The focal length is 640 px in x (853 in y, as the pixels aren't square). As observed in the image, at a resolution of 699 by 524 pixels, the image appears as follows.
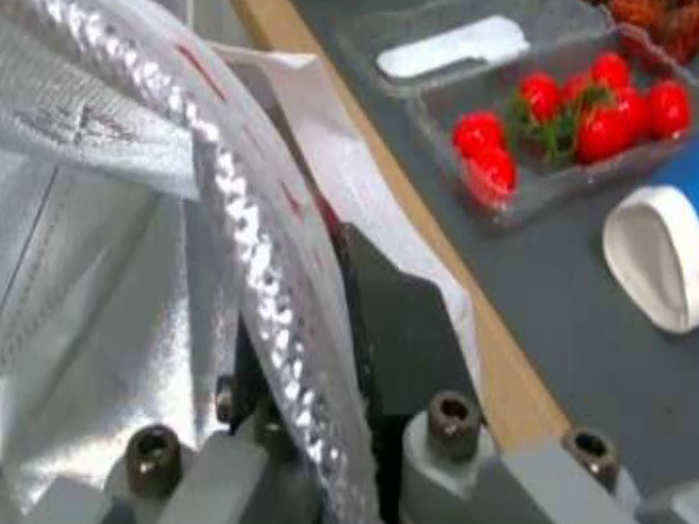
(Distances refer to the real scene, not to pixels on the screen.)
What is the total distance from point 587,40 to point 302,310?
44.3cm

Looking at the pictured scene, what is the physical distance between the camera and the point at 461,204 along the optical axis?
0.394 metres

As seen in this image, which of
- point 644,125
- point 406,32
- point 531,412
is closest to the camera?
point 531,412

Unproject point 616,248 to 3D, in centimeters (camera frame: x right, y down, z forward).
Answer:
(14.4, -0.6, 36.4)

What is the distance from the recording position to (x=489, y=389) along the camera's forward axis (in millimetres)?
319

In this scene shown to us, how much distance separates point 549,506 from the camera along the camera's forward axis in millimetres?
79

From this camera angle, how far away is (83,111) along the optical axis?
0.108 metres

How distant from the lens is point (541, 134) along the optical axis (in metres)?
0.418

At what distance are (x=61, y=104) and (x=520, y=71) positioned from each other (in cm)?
39.6

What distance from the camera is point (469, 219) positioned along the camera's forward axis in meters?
0.387

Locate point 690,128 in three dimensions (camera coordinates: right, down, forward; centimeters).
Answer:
(21.9, -6.5, 43.6)

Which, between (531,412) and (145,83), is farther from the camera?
(531,412)

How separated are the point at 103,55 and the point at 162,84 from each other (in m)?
0.011

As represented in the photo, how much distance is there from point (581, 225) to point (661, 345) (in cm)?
7.0

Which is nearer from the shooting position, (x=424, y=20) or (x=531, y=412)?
(x=531, y=412)

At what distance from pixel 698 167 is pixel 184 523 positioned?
33.0 cm

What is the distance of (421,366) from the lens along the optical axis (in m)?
0.107

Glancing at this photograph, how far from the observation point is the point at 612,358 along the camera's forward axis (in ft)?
1.104

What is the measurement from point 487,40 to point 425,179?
14.3cm

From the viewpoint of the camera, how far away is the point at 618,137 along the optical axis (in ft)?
1.363

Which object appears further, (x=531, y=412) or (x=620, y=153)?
(x=620, y=153)

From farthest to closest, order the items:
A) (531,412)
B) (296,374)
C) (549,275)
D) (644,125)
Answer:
(644,125) > (549,275) > (531,412) > (296,374)

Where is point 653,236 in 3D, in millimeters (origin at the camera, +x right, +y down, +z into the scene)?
(152, -10, 340)
